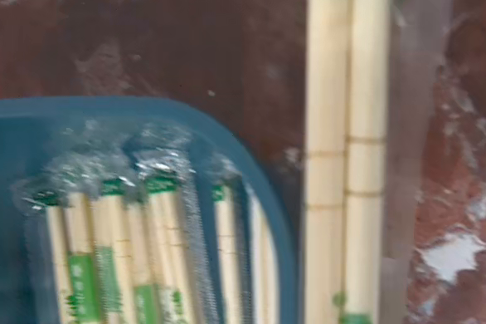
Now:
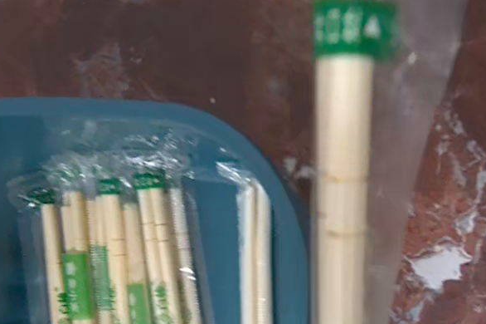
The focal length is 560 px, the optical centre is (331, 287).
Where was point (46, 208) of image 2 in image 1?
[51, 210]
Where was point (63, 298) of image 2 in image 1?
[71, 301]
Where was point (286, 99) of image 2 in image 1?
[285, 87]
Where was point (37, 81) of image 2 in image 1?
[41, 85]
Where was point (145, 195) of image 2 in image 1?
[157, 199]
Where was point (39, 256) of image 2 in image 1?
[46, 259]
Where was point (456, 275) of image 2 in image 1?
[470, 264]
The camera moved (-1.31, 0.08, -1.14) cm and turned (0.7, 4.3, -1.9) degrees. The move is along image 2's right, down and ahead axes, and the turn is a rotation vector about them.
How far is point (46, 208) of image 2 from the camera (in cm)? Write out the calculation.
In image 1: (51, 210)
Lens distortion: small, but non-square pixels can throw off triangulation
Estimated depth ~ 24.5 cm
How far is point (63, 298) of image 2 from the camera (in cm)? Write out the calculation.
In image 1: (71, 301)
Lens distortion: small
With the camera's turn undone = (71, 301) rotated by (-0.7, -4.3, 1.9) degrees = (17, 299)
Shift in x = 17 - 63 = -46 px
Pixels from centre = 17 - 331 = -314 px
Depth = (focal length * move right - pixels from centre * move ahead) / shift = (560 * (-1.31) - (-314) * (-1.14)) / (-46) = (-733.6 - 357.96) / (-46) = -1091.56 / (-46) = 23.7 cm
